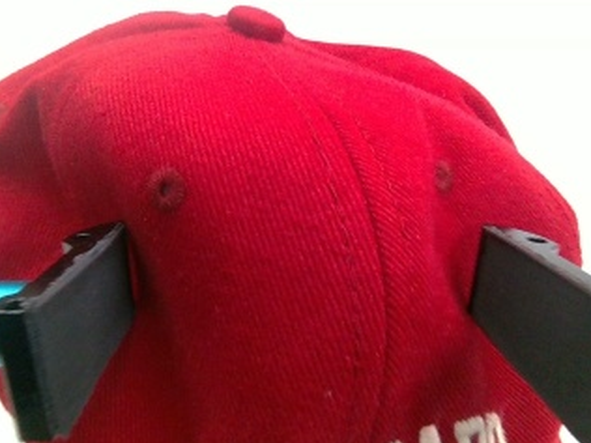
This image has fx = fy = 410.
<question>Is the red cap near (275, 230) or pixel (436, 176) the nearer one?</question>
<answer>Looks like the red cap near (275, 230).</answer>
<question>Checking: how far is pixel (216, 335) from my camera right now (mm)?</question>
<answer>90 mm from the camera.</answer>
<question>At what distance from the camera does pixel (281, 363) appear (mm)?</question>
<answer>Estimated at 89 mm.</answer>
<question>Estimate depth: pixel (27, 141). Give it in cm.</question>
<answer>The depth is 10.1 cm.</answer>
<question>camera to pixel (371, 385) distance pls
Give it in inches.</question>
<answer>I'd estimate 3.6 in.</answer>
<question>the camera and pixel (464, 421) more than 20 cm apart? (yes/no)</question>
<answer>No.</answer>
